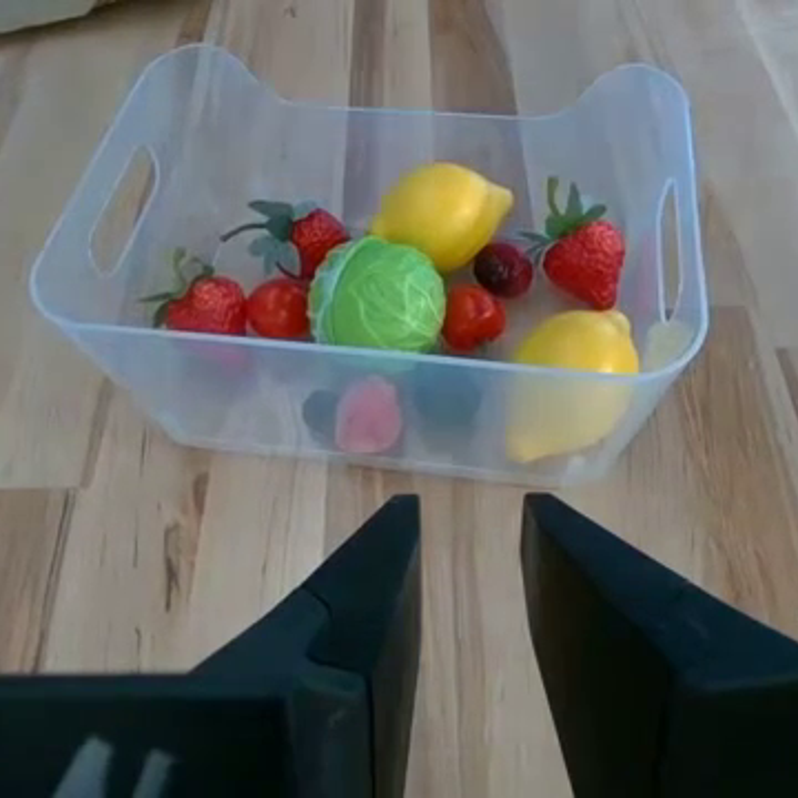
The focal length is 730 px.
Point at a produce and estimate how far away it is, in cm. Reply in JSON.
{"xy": [446, 209], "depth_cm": 28.0}
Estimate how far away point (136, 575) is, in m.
0.247
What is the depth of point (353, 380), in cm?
21.7
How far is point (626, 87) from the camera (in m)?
0.281
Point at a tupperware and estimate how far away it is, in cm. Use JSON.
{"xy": [233, 145], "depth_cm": 32.4}
